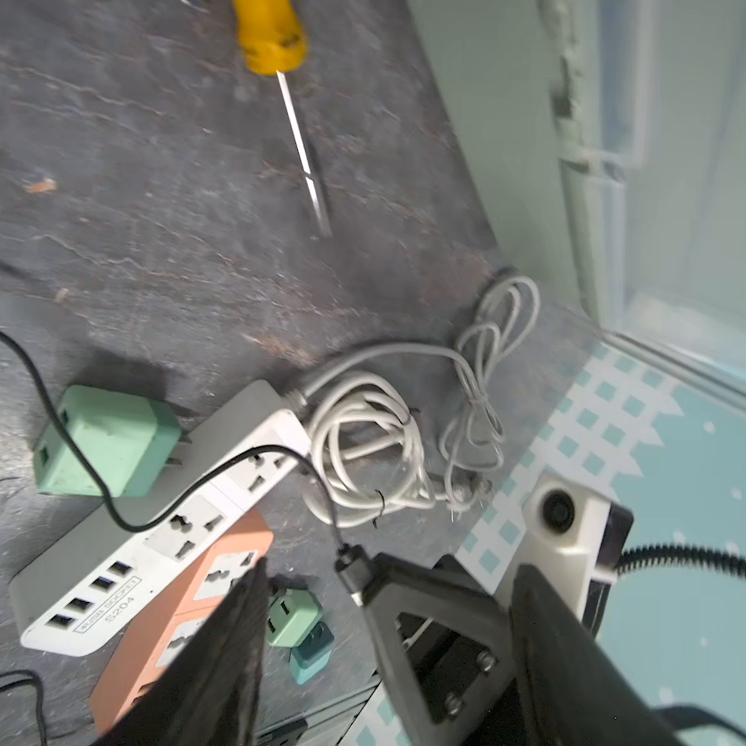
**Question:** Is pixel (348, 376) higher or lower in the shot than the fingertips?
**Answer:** Higher.

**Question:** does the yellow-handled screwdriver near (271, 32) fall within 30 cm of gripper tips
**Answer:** Yes.

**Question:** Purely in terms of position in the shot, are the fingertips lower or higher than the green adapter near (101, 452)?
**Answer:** Lower.

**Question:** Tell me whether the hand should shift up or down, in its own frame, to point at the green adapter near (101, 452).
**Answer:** Down.

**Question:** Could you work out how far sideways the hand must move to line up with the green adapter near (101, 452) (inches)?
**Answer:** Left 5.0 in.

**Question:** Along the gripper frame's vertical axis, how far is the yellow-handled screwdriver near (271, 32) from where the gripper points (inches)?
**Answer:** Up 4.8 in.

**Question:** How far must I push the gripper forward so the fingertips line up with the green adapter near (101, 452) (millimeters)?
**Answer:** 84 mm.

